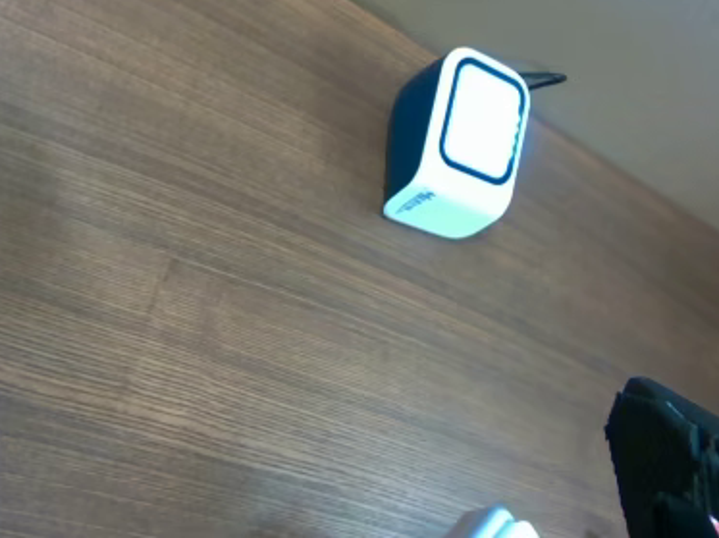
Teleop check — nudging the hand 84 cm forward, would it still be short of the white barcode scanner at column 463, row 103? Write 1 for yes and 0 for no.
0
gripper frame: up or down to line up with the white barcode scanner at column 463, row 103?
down
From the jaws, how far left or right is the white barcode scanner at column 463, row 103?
right by 0.12 m
